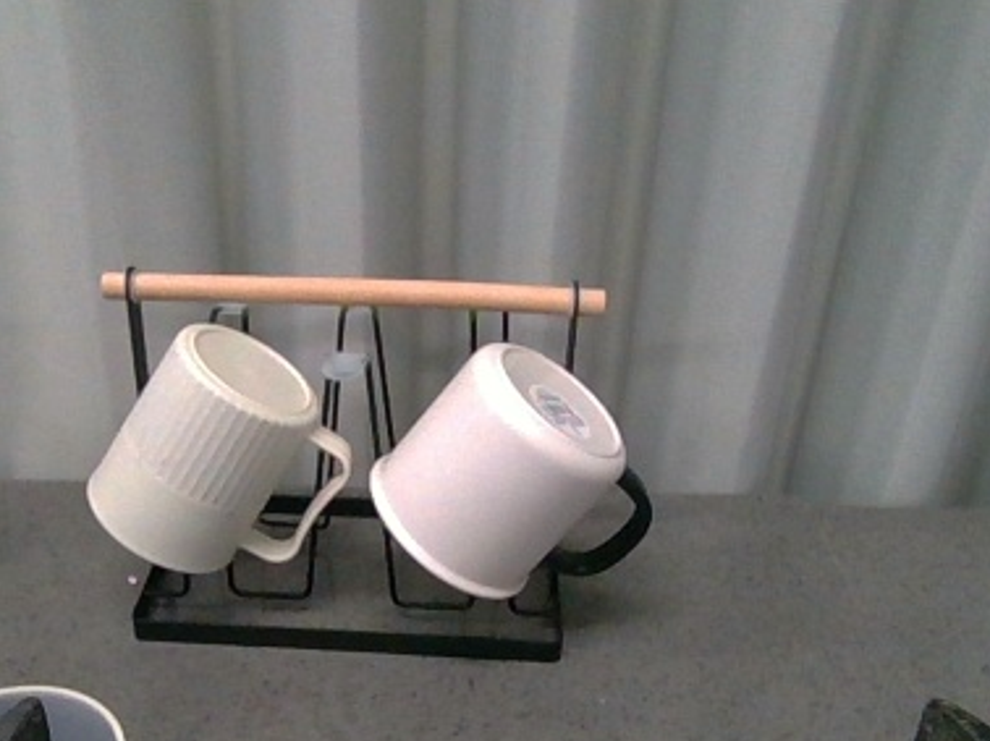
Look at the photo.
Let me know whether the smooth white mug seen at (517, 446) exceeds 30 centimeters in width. no
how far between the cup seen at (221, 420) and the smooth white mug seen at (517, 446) about 13.0 centimeters
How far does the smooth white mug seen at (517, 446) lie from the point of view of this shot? about 44.6 centimeters
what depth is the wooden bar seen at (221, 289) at about 51.9 centimeters
